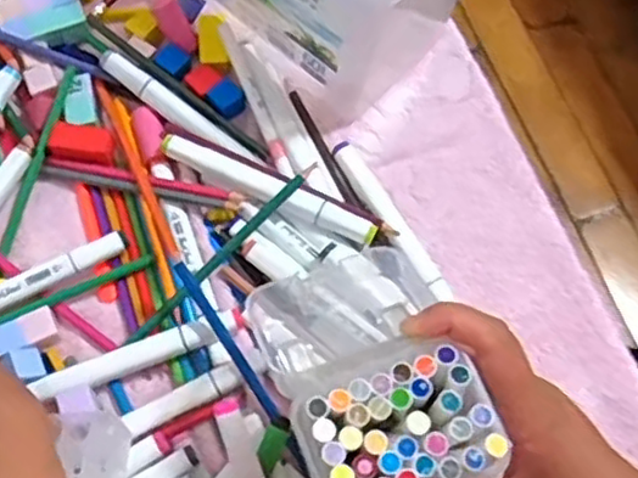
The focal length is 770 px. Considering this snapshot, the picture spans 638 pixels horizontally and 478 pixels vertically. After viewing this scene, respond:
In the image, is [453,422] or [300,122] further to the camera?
[300,122]

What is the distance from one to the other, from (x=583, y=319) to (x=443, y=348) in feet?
0.666

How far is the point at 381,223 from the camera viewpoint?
515 mm

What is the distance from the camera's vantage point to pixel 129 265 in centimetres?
50.1

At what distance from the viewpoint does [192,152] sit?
1.684 feet

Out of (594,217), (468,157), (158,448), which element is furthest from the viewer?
(594,217)

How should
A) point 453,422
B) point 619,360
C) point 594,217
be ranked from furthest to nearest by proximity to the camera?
point 594,217, point 619,360, point 453,422

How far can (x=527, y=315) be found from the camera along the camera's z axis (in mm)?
517

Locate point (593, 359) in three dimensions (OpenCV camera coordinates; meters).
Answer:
(0.174, 0.077, 0.507)

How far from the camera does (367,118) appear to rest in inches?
22.05

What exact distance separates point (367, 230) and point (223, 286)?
0.328 feet

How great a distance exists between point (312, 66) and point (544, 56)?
0.751 m

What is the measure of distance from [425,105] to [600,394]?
0.756ft

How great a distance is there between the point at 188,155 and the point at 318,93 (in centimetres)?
10.8

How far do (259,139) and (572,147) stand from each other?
0.716 meters

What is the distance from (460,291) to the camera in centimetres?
51.6

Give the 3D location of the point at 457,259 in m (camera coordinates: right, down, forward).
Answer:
(0.092, 0.014, 0.528)

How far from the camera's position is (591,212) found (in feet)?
3.589

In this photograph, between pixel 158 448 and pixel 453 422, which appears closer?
pixel 453 422

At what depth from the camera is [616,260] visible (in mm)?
1056

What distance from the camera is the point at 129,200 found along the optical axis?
20.40 inches

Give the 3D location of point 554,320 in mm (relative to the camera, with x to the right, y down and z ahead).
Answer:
(152, 53, 516)

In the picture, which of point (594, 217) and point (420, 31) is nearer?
point (420, 31)
